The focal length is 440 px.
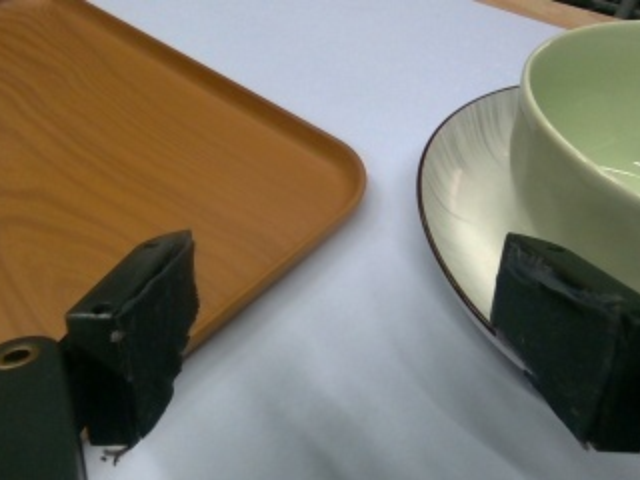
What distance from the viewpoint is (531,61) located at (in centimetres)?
14.9

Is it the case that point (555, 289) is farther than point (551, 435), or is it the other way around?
point (551, 435)

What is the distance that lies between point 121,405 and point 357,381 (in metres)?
0.097

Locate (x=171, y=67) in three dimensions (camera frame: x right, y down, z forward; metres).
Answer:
(-0.099, -0.114, 0.282)

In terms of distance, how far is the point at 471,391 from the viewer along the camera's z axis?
0.149 metres

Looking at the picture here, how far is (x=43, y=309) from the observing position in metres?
0.165

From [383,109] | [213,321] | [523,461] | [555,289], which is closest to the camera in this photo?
[555,289]

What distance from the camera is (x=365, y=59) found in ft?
0.979

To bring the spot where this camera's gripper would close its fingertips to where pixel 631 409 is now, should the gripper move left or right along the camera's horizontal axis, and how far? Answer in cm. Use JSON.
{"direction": "right", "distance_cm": 4.5}

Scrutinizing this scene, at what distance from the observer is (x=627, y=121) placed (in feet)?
0.615

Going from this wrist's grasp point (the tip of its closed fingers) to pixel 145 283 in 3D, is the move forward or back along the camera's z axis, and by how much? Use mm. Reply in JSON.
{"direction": "back", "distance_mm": 40}

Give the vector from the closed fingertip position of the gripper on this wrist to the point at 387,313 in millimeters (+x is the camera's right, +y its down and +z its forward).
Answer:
(22, 22, 56)

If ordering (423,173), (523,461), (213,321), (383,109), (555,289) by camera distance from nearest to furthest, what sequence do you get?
1. (555,289)
2. (523,461)
3. (213,321)
4. (423,173)
5. (383,109)

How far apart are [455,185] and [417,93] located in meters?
0.101

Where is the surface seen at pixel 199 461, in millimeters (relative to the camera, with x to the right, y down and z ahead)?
(-38, 69, 134)

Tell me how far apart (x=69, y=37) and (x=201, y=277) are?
0.849 ft

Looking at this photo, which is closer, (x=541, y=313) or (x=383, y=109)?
(x=541, y=313)

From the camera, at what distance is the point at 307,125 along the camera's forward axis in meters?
0.230

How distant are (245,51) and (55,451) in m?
0.305

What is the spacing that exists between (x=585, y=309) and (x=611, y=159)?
0.154 m

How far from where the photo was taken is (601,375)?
0.070 m

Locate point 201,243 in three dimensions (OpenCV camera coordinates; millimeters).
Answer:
(-52, 1, 188)

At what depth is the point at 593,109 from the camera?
18.4 cm

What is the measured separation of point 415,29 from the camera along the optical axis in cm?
33.1

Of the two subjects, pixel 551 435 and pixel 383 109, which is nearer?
pixel 551 435

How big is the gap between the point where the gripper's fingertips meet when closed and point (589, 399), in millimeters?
60

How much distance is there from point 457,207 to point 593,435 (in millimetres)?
129
